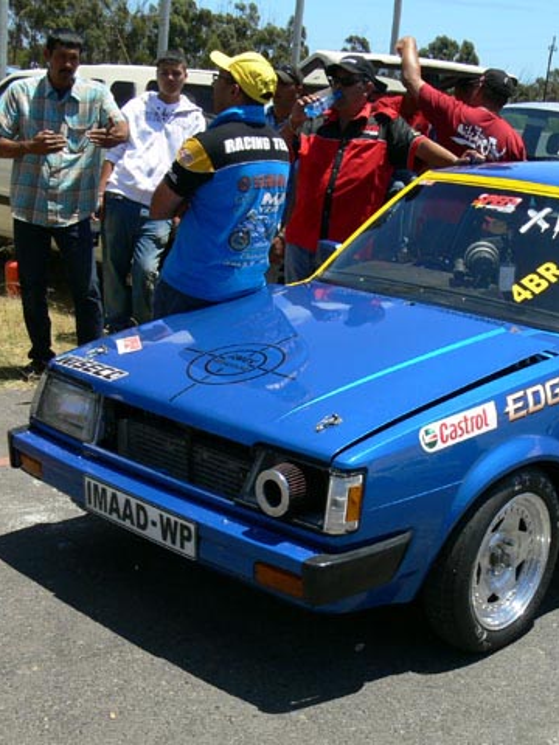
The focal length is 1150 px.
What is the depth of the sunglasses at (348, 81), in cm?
516.0
